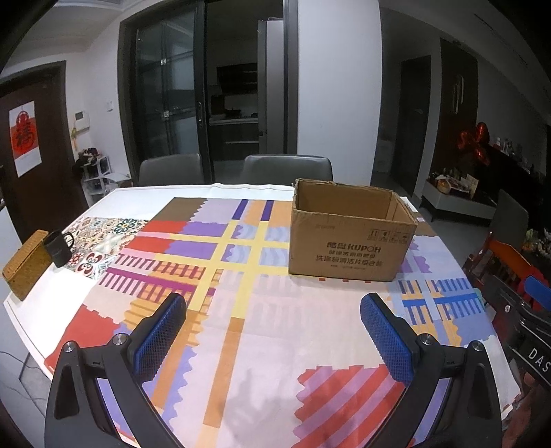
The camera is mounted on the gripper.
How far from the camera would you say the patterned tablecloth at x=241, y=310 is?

0.361 meters

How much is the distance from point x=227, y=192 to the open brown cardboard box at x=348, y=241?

0.555 meters

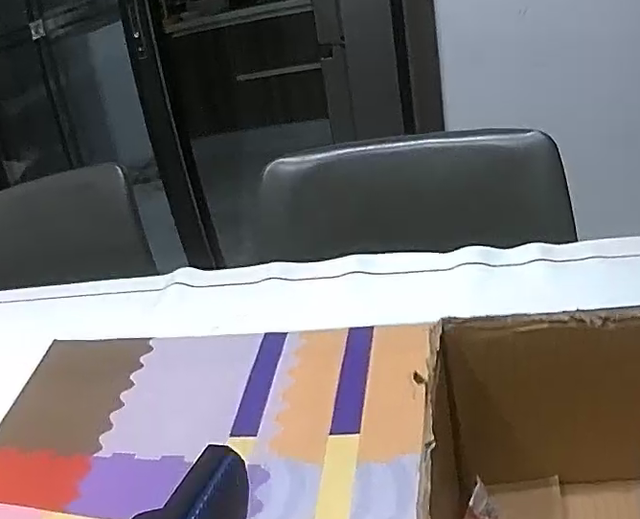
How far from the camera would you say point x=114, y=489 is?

0.449 meters

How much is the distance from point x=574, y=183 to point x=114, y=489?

1.284 meters

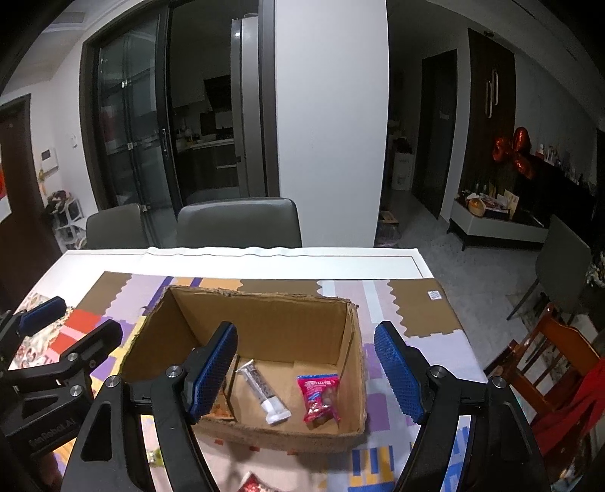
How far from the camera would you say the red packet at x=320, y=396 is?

0.260 meters

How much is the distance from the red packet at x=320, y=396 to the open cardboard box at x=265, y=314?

0.127 meters

